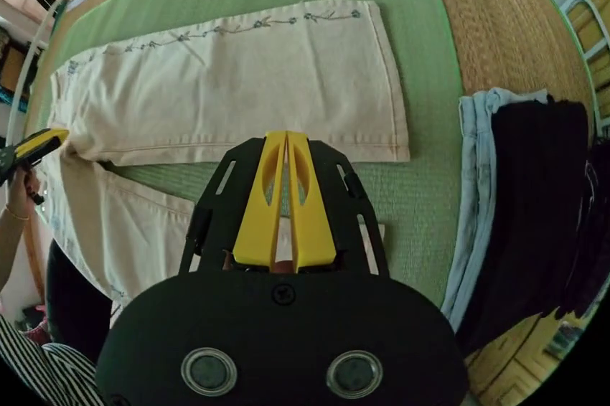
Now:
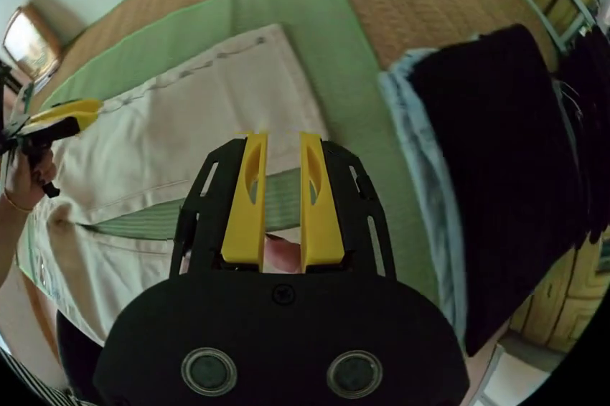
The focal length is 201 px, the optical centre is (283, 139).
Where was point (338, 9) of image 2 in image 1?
[434, 11]
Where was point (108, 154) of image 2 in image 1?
[149, 93]
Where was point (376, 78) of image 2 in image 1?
[459, 99]
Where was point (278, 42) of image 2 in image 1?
[374, 22]
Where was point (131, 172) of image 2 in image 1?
[177, 120]
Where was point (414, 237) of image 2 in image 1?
[443, 254]
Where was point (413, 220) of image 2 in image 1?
[447, 239]
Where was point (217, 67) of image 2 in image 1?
[302, 27]
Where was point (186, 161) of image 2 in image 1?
[250, 124]
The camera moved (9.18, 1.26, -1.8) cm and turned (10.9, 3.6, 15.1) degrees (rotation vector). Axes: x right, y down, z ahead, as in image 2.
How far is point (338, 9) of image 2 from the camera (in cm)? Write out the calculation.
In image 1: (434, 11)
Lens distortion: too large to triangulate
Estimated depth: about 35.2 cm
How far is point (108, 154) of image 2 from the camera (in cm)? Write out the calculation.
In image 1: (149, 93)
Lens distortion: too large to triangulate
Estimated depth: about 33.0 cm
